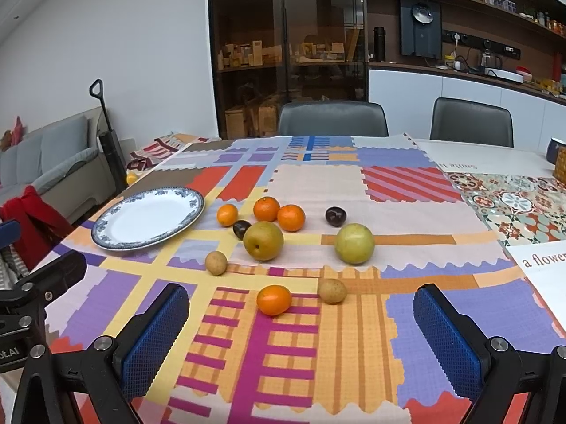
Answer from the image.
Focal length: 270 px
How wide is the brown pear at [263, 240], for grasping purposes, in centimeters? Number only.
Answer:
4.8
If I drew a straight line from the empty blue-rimmed white plate at [149, 223] to the brown pear at [263, 240], how long would it be, in centimeters? Number only.
Answer:
24.0
Determine the physical width of the green pear at [354, 243]. Measure in centimeters. Number only.
Answer:
4.8
What's the distance to the empty blue-rimmed white plate at [149, 223] from the camera position, in centimeters? Number only.
Answer:
41.6
